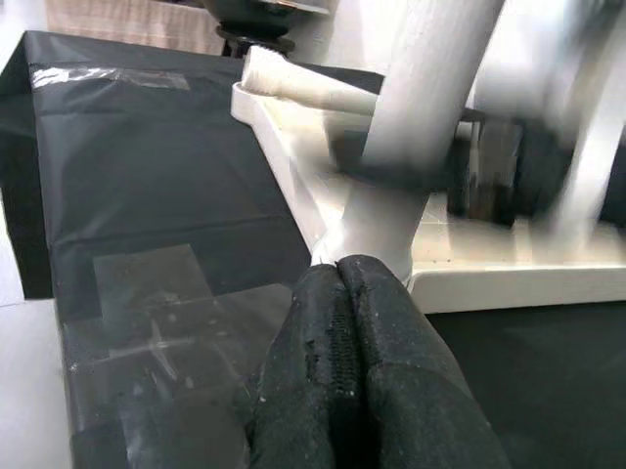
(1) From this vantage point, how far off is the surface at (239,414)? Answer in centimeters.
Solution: about 16.2 centimeters
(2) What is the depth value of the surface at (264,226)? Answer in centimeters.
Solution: about 28.7 centimeters
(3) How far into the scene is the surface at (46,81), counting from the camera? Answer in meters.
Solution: about 0.423 meters
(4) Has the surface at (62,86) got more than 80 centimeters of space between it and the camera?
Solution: nope
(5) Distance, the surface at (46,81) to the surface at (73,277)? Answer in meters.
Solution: about 0.332 meters
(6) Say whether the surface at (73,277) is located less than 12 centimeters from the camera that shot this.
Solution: nope
